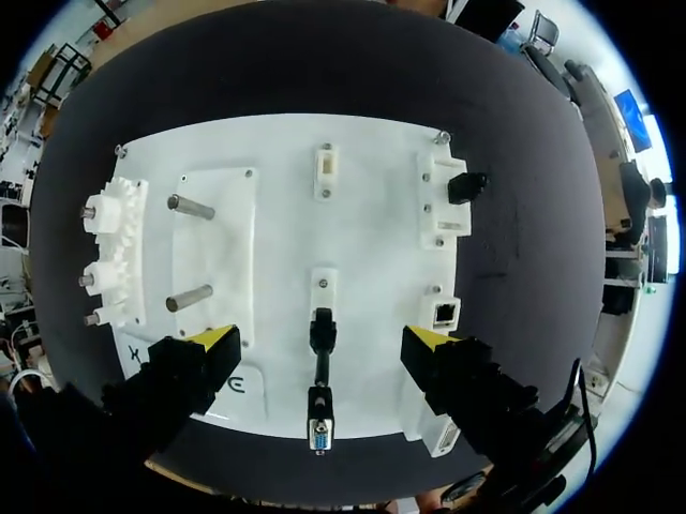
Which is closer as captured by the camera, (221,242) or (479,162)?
(221,242)

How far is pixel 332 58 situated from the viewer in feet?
0.48

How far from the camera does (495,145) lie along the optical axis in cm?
15.4

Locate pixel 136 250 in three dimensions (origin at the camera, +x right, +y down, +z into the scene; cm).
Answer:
(-15.3, 0.0, 13.1)

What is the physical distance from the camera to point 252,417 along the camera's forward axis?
0.14 metres

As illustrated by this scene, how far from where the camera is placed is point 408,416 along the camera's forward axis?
0.13m

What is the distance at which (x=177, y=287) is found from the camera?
5.19 inches

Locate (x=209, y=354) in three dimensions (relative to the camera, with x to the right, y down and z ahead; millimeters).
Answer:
(-44, 38, 68)

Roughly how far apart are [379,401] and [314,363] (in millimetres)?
63

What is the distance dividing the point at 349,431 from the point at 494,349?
15.0cm

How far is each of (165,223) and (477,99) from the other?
0.30 metres

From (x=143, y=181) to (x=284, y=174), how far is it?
4.78 inches

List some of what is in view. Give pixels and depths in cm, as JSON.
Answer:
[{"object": "raised white plate", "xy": [221, 257], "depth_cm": 13.2}, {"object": "white board", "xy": [364, 213], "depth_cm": 14.1}]

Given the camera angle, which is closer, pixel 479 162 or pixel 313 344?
pixel 313 344

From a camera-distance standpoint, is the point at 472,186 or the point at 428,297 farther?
the point at 428,297

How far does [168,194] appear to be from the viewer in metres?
0.14

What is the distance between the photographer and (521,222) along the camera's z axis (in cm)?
15.6

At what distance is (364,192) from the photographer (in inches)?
5.53
